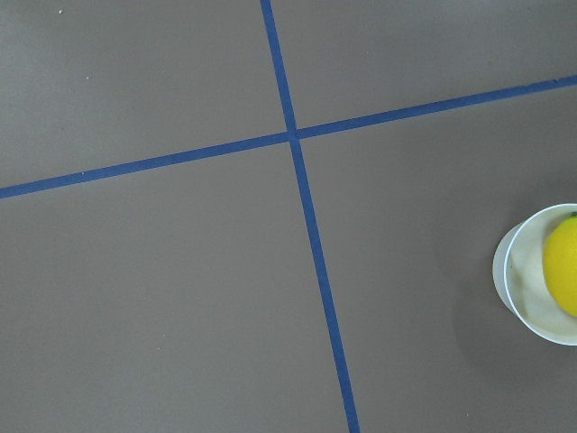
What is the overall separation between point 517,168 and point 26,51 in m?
0.489

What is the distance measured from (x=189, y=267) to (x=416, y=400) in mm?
242

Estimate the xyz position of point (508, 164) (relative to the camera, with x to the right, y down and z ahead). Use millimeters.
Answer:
(210, -52, 402)

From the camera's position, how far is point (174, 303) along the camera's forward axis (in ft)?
1.281

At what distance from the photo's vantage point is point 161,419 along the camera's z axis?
15.06 inches

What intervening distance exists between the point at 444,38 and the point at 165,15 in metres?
0.275

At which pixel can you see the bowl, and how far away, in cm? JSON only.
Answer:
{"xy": [532, 292], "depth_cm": 39.0}

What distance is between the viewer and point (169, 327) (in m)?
0.389

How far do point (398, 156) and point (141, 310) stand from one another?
28.2 cm

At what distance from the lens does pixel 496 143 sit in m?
0.404

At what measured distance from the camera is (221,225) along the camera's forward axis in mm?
396

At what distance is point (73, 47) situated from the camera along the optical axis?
1.339 ft

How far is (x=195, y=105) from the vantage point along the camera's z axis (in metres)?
0.405

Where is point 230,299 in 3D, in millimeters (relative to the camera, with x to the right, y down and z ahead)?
(-55, 75, 391)

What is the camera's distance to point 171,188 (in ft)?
1.307
